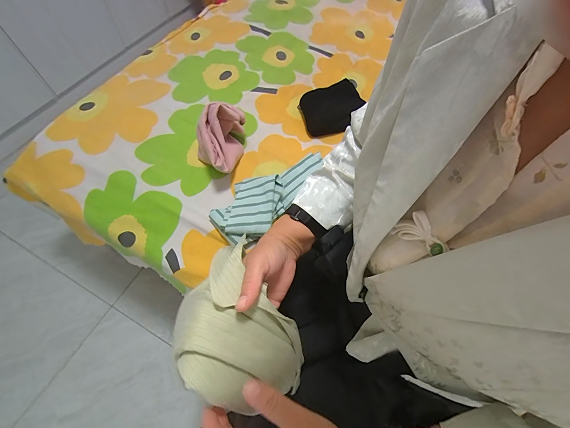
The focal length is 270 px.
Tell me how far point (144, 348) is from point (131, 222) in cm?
59.8

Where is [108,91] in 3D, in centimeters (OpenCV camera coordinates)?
(-54.9, -38.1, 85.5)

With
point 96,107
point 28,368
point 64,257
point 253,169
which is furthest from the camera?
point 64,257

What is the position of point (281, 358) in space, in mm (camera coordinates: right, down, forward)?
(-4, 157, 298)

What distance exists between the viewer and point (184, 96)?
85.8cm

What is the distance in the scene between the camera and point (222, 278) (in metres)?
0.292

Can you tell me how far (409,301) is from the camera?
0.758 feet

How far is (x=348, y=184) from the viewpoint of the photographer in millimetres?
365

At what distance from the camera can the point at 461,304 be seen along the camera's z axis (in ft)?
0.641

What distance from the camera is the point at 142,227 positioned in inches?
25.06

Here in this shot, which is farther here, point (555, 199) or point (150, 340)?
point (150, 340)

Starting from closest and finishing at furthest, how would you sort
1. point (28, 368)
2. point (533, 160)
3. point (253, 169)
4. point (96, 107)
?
point (533, 160)
point (253, 169)
point (96, 107)
point (28, 368)

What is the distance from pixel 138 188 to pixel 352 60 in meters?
0.827

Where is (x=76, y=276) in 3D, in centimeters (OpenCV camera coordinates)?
(-84.7, 25.5, 111.2)

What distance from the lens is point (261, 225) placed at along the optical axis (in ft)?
1.908

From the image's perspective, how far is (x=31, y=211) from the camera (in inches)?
49.01

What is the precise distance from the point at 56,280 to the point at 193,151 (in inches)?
34.32

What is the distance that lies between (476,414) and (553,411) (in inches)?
4.25

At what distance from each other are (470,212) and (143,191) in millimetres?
663

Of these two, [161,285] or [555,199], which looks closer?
[555,199]

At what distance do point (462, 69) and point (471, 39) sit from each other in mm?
17

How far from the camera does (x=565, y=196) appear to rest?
0.159m
